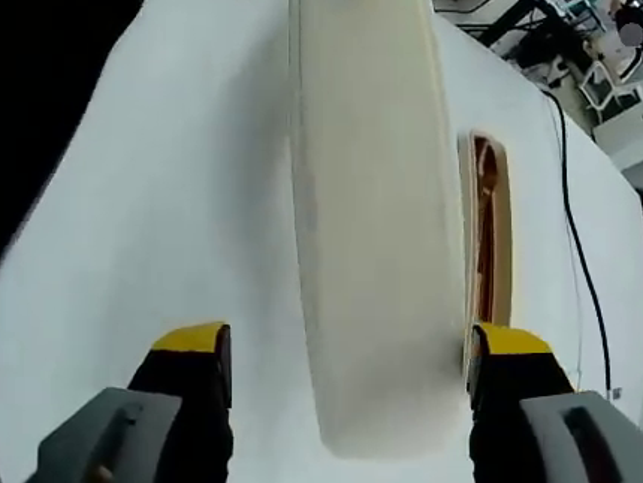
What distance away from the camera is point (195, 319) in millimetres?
172

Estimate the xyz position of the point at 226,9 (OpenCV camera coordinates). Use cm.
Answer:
(-8.9, -19.8, 21.4)

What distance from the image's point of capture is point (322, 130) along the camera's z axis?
92 millimetres

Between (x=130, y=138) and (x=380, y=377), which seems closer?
(x=380, y=377)

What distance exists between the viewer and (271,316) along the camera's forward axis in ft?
0.620

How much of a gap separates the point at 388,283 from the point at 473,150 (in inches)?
8.74

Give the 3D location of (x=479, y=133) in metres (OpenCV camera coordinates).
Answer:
(0.152, -0.099, 0.264)

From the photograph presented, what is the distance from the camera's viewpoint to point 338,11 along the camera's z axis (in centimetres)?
8.8

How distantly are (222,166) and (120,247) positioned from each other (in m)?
0.084

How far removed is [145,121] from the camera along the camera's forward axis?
178 mm

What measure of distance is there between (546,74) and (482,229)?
2.301 m

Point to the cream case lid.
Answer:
[373, 183]

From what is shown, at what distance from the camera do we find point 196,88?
0.195 m

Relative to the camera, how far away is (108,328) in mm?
151

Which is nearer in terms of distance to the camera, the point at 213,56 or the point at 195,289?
the point at 195,289

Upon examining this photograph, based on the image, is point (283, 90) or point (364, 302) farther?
point (283, 90)

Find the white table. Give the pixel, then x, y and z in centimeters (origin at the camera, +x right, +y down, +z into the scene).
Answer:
(178,198), at (-8.8, -2.4, 18.1)

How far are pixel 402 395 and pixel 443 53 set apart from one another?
36.4 cm

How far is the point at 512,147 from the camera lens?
31.5 cm
